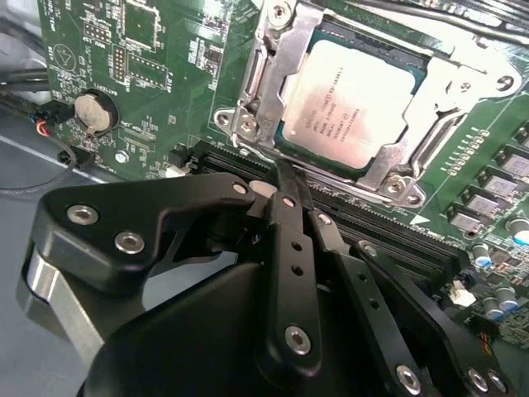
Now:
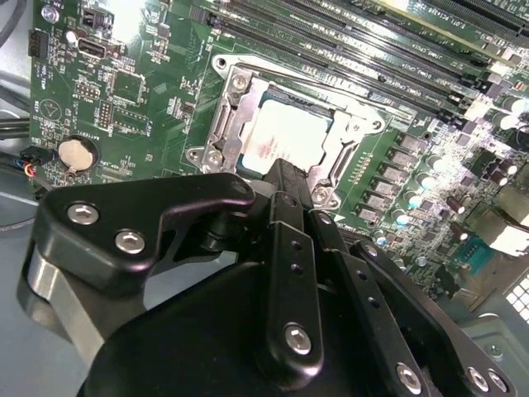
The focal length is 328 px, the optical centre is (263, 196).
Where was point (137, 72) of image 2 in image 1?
[149, 4]
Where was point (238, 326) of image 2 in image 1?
on the gripper
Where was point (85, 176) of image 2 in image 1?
[108, 138]
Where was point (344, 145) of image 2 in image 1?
[440, 115]
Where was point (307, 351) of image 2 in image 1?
on the gripper
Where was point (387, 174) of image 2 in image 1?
[510, 165]
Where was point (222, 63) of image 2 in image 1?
out of view
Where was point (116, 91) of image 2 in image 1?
[128, 32]
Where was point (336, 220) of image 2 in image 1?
[415, 222]
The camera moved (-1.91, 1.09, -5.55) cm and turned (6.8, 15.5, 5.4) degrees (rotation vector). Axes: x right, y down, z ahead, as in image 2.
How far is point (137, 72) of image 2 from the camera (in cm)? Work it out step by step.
In image 1: (149, 4)
Lens distortion: small
Without the rotation = (149, 4) rotated by (-6.8, -15.5, -5.4) degrees = (29, 46)
Disparity in x = 29 - 137 = -108 px
Pixels from centre = 29 - 263 = -234 px
Depth = (focal length * move right - pixels from centre * move ahead) / disparity = (328 * (-1.91) - (-234) * (-5.55)) / (-108) = (-626.48 - 1298.7) / (-108) = -1925.18 / (-108) = 17.8 cm
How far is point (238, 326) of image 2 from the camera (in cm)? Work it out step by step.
In image 1: it moves with the camera, so can't triangulate
Estimated depth: about 6.8 cm
